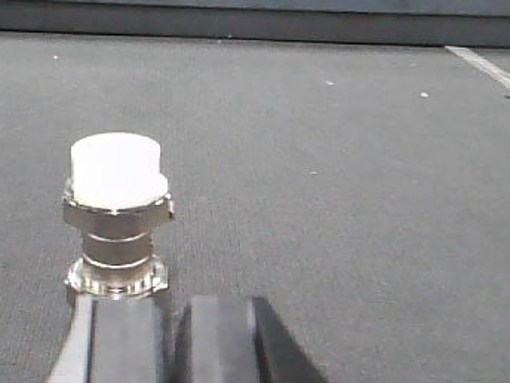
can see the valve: Y
